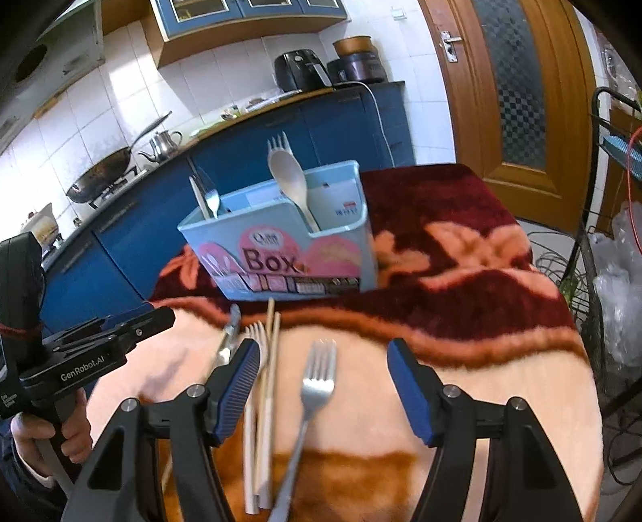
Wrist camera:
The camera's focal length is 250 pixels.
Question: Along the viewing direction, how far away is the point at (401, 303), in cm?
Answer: 20.1 cm

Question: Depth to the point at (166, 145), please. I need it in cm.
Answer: 87.4 cm

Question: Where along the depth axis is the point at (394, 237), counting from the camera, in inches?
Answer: 11.0 in

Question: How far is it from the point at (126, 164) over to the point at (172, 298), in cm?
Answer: 72.6 cm

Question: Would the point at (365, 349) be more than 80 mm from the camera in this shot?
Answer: Yes

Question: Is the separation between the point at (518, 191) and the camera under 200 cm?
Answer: Yes

